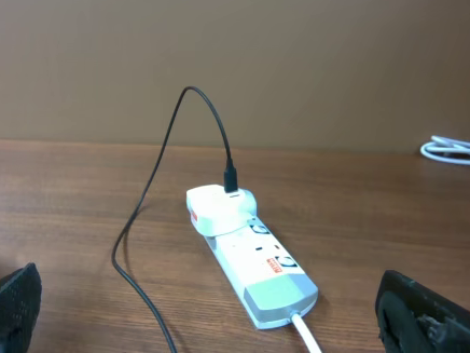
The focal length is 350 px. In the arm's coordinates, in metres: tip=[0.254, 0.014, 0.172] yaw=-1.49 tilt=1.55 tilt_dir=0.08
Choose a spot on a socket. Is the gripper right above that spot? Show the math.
Socket: at (256, 256)
Spot straight below the gripper: below the image
Gap right in the image ≈ 0.046 m
Gap up in the image ≈ 0.197 m
Image right, in the arm's axes = (cos(yaw), sin(yaw)) = (cos(-1.49), sin(-1.49)) = (0.081, -0.997)
Image up, in the arm's axes = (-sin(yaw), cos(yaw)) = (0.997, 0.081)
Move = gap right × image right + gap up × image up = 0.046 × (0.081, -0.997) + 0.197 × (0.997, 0.081) = (0.200, -0.030) m
New position = tip + move = (0.254, 0.014) + (0.200, -0.030) = (0.454, -0.016) m
Distance to move = √(0.200² + (-0.030)²) = 0.202 m
Lined up (within 0.02 m)? 0.202 ≥ 0.02, so no
